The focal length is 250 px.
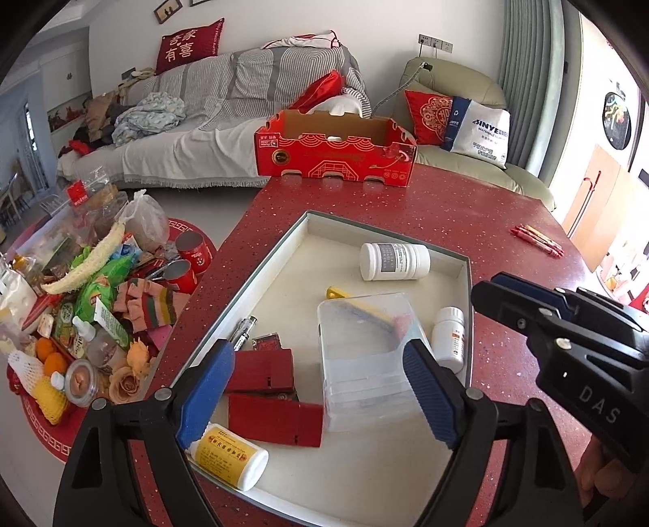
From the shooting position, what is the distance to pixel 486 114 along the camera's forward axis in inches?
29.76

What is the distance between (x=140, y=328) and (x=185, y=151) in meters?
1.140

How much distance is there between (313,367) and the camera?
201 mm

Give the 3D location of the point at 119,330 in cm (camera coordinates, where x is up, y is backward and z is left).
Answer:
(-9.1, -31.5, 33.6)

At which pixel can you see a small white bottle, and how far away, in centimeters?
(448, 337), 18.6 centimeters

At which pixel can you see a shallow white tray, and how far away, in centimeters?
(264,268), 24.1 centimeters

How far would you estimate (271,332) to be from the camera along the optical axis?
0.729 ft

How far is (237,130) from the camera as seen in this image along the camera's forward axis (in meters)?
1.033

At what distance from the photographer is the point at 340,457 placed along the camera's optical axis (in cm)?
14.9

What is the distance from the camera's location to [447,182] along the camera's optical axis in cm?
48.8

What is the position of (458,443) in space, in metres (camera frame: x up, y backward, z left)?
(-0.050, -0.053, -0.042)

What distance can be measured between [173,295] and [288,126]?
0.496 m

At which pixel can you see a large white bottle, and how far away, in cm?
(396, 262), 23.9 cm

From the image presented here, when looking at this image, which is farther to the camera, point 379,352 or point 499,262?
point 499,262

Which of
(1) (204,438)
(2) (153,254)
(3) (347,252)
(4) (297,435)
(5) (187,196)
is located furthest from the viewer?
(5) (187,196)

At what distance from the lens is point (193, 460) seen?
0.119 metres

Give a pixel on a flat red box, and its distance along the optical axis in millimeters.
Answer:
[276,420], 151 millimeters

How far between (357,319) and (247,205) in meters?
1.240

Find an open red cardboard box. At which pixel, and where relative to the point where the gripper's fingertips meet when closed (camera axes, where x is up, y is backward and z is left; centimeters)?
(335,150), offset (25.8, -26.7, -3.0)

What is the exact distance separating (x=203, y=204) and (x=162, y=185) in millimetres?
354

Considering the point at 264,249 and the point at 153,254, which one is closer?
the point at 264,249

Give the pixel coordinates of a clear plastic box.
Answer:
[365,357]

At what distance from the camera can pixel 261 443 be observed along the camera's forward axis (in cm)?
15.4
